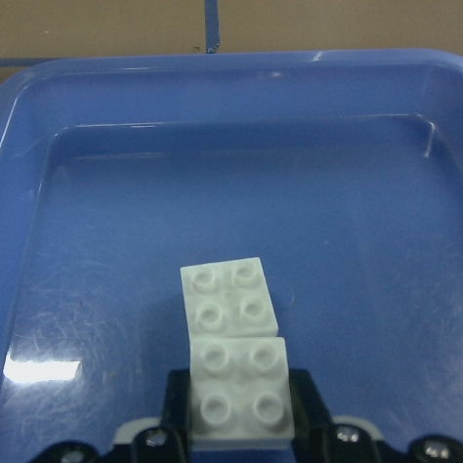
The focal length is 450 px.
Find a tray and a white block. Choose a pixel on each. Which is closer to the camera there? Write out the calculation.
Tray: pixel (357, 170), depth ~ 23.9 cm
White block: pixel (228, 303), depth ~ 16.8 cm
Comparison: 16.8 < 23.9
Answer: white block
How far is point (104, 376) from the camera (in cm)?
17.2
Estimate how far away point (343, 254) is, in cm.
20.6
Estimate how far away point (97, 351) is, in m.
0.18
